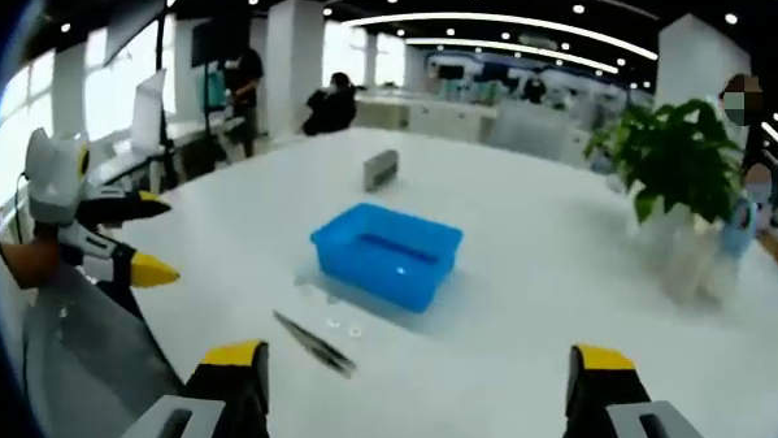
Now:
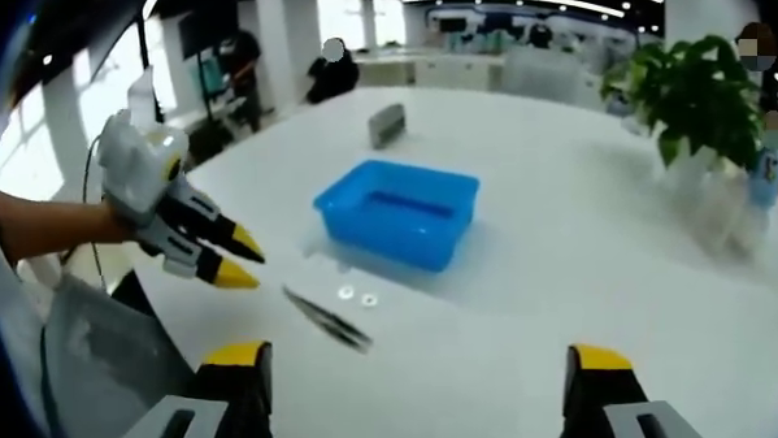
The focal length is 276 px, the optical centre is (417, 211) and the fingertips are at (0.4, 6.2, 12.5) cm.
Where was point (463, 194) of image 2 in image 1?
[447, 244]
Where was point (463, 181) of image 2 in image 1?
[447, 232]
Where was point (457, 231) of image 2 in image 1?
[439, 277]
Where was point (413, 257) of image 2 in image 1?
[397, 297]
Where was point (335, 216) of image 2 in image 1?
[328, 251]
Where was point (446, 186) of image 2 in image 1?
[432, 235]
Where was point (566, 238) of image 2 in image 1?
[540, 288]
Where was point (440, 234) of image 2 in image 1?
[424, 278]
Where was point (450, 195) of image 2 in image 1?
[435, 244]
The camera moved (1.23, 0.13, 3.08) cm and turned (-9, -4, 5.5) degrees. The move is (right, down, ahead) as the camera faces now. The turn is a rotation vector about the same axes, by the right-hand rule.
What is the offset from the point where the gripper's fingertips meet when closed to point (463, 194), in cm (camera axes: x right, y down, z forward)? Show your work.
In image 1: (447, 244)
Lens distortion: small
With the camera's turn undone = (447, 244) rotated by (9, 4, -5.5) degrees = (467, 197)
Shift in x = 467 - 463 = 4 px, too small to triangulate
Depth ~ 34.5 cm
Right of the camera = (x - centre x) * depth / focal length = (463 - 417) * 34.5 / 276 = 5.8 cm
Down from the camera = (y - centre y) * depth / focal length = (194 - 211) * 34.5 / 276 = -2.1 cm
Offset = (right, down, depth) - fingertips = (5.8, -2.1, 34.5) - (0.4, 6.2, 12.5) = (5.4, -8.3, 22.0) cm
If I closed now, would that point be between the fingertips? no
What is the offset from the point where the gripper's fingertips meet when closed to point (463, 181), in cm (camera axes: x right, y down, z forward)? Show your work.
In image 1: (447, 232)
Lens distortion: small
With the camera's turn undone = (447, 232) rotated by (9, 4, -5.5) degrees = (467, 185)
Shift in x = 467 - 463 = 4 px, too small to triangulate
Depth ~ 33.8 cm
Right of the camera = (x - centre x) * depth / focal length = (463 - 417) * 33.8 / 276 = 5.6 cm
Down from the camera = (y - centre y) * depth / focal length = (181 - 211) * 33.8 / 276 = -3.7 cm
Offset = (right, down, depth) - fingertips = (5.6, -3.7, 33.8) - (0.4, 6.2, 12.5) = (5.2, -9.9, 21.3) cm
If I closed now, would that point be between the fingertips? no
